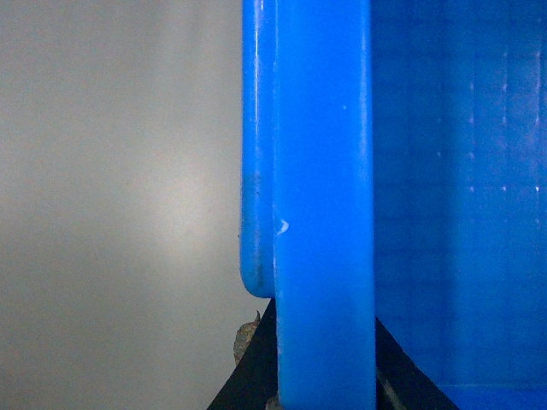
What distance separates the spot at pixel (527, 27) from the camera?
0.221 m
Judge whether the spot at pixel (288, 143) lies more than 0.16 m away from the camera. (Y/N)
N
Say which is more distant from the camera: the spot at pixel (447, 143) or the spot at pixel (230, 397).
the spot at pixel (447, 143)
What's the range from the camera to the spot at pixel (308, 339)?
0.062 m
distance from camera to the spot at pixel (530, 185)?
0.219 m
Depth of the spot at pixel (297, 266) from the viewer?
0.063 m
